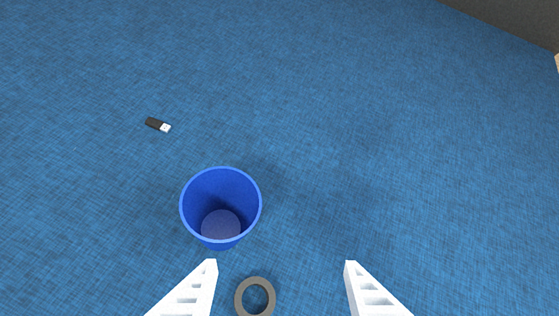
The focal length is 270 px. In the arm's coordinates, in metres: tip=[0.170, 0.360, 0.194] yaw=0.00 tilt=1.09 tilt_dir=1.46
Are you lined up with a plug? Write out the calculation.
Plug: pixel (157, 124)
Going straight down, the gripper lands at: (244, 294)
Offset right in the image ~ -0.151 m
Offset up in the image ~ 0.230 m
Image right, in the arm's axes = (cos(yaw), sin(yaw)) = (cos(0.00), sin(0.00)) = (1.000, 0.000)
Image up, in the arm's axes = (-sin(yaw), cos(yaw)) = (0.000, 1.000)
Move = offset right * image right + offset up * image up = -0.151 * (1.000, 0.000) + 0.230 * (0.000, 1.000) = (-0.151, 0.230) m
Target = tip + move = (0.170, 0.360) + (-0.151, 0.230) = (0.019, 0.590) m
Length of the move = sqrt((-0.151)**2 + 0.230**2) = 0.275 m
Lined up (within 0.02 m)? 0.275 >= 0.02, so no
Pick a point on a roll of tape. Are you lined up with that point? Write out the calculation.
Roll of tape: pixel (267, 291)
Going straight down, the gripper lands at: (244, 294)
Offset right in the image ~ 0.025 m
Offset up in the image ~ 0.003 m
Image right, in the arm's axes = (cos(yaw), sin(yaw)) = (cos(0.00), sin(0.00)) = (1.000, 0.000)
Image up, in the arm's axes = (-sin(yaw), cos(yaw)) = (0.000, 1.000)
Move = offset right * image right + offset up * image up = 0.025 * (1.000, 0.000) + 0.003 * (0.000, 1.000) = (0.025, 0.003) m
Target = tip + move = (0.170, 0.360) + (0.025, 0.003) = (0.195, 0.363) m
Length of the move = sqrt(0.025**2 + 0.003**2) = 0.025 m
Lined up (within 0.02 m)? 0.025 >= 0.02, so no
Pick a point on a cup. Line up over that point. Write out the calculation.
Cup: pixel (220, 206)
Going straight down, the gripper lands at: (244, 294)
Offset right in the image ~ -0.041 m
Offset up in the image ~ 0.106 m
Image right, in the arm's axes = (cos(yaw), sin(yaw)) = (cos(0.00), sin(0.00)) = (1.000, 0.000)
Image up, in the arm's axes = (-sin(yaw), cos(yaw)) = (0.000, 1.000)
Move = offset right * image right + offset up * image up = -0.041 * (1.000, 0.000) + 0.106 * (0.000, 1.000) = (-0.041, 0.106) m
Target = tip + move = (0.170, 0.360) + (-0.041, 0.106) = (0.129, 0.466) m
Length of the move = sqrt((-0.041)**2 + 0.106**2) = 0.114 m
Lined up before the move (within 0.02 m)? 0.114 >= 0.02, so no
